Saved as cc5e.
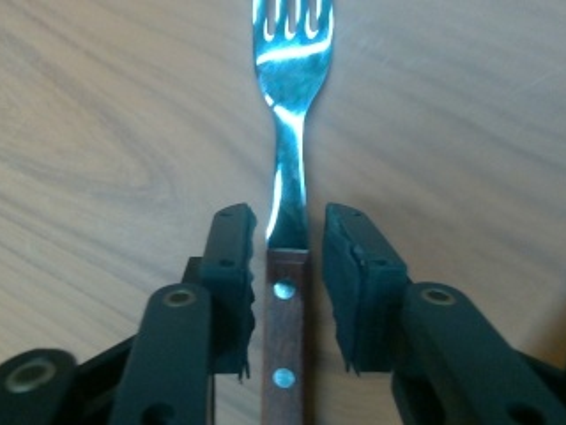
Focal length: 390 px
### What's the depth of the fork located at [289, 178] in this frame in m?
0.116m

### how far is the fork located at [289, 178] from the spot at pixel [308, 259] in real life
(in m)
0.029m

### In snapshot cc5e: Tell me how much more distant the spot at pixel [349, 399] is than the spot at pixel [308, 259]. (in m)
0.023m

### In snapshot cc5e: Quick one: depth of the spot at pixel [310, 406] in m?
0.118m

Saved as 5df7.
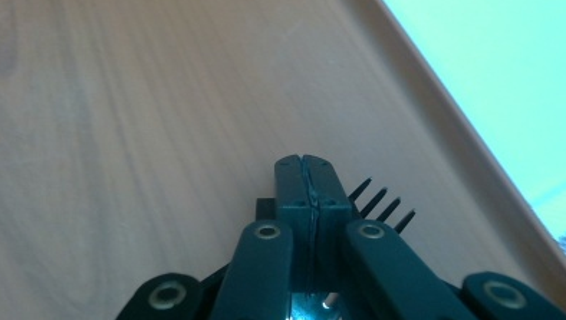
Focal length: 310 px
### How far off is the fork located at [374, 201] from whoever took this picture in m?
0.117m

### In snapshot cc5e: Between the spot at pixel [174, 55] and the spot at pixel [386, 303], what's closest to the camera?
The spot at pixel [386, 303]

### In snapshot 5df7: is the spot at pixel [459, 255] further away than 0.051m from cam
Yes

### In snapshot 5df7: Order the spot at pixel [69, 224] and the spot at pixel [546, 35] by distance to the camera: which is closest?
The spot at pixel [69, 224]

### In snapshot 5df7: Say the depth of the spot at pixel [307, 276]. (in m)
0.077m

